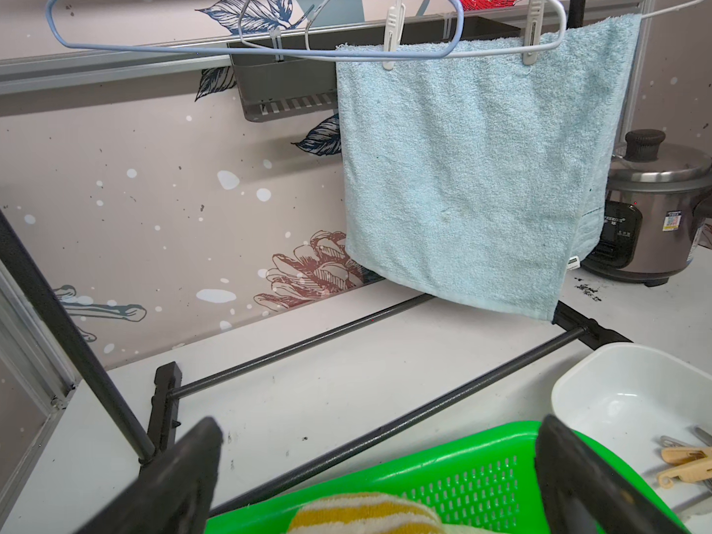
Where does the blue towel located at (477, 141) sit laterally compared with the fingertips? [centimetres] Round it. Right by 12 centimeters
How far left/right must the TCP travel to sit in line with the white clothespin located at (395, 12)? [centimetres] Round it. Right by 2 centimeters
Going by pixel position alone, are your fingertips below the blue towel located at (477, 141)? Yes
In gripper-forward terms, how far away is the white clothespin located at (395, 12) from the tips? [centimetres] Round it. 34 centimeters
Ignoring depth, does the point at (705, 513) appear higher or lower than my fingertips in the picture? Lower
